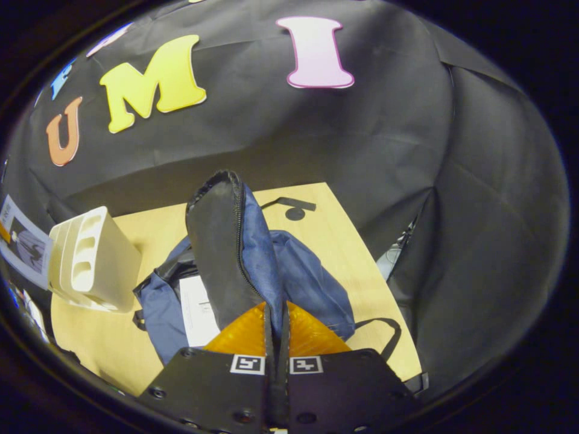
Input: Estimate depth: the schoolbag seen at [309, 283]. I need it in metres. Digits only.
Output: 0.326
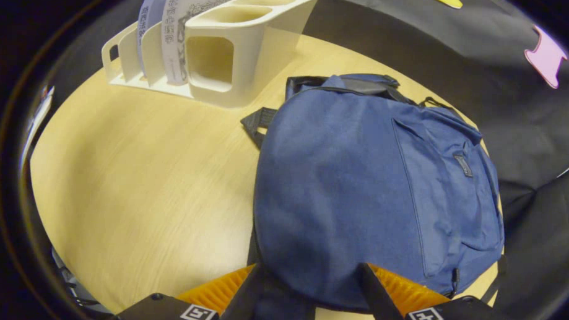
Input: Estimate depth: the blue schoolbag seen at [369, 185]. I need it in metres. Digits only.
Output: 0.176
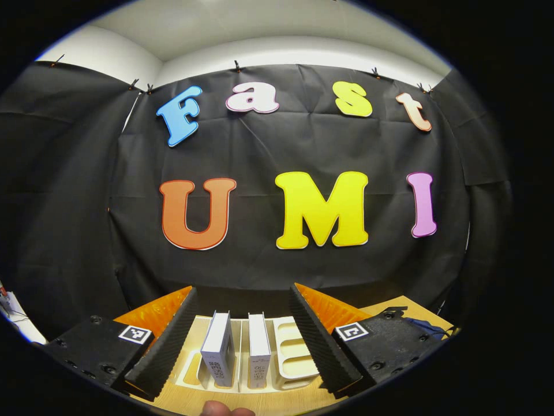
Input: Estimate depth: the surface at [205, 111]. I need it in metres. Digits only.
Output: 0.557
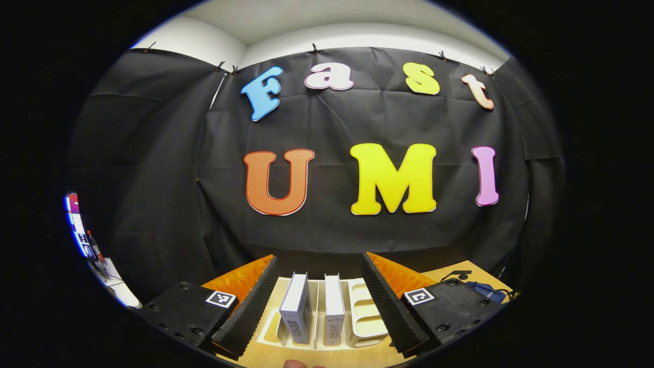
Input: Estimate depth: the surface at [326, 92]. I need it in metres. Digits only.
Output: 0.552
